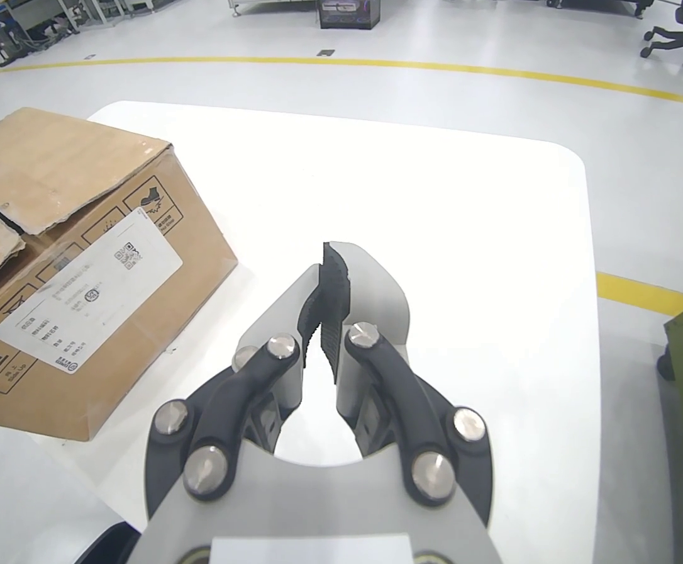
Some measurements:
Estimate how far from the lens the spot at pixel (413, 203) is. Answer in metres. 0.395 metres.
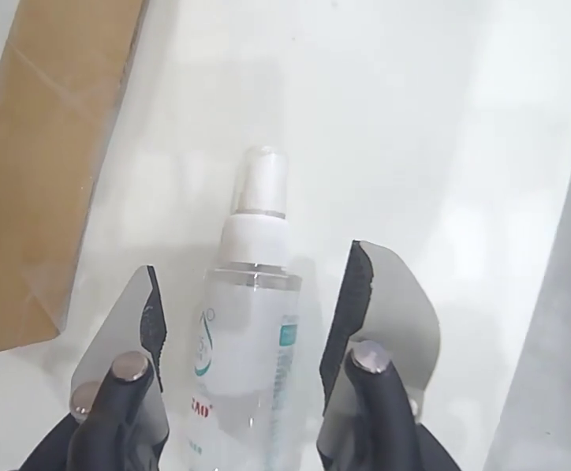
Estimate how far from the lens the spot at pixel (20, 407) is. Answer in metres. 0.181 metres.
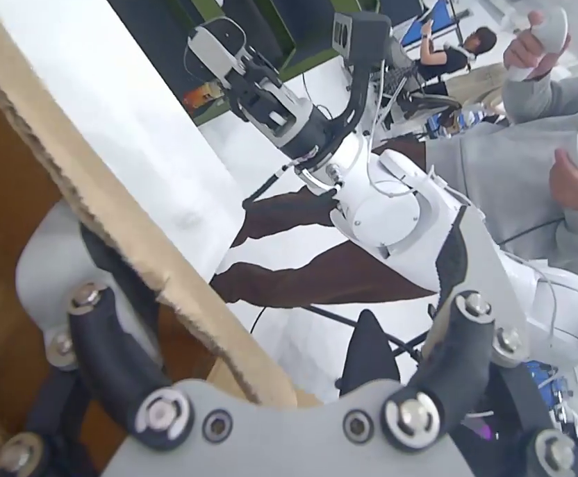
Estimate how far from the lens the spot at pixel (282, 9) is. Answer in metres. 1.090 metres.
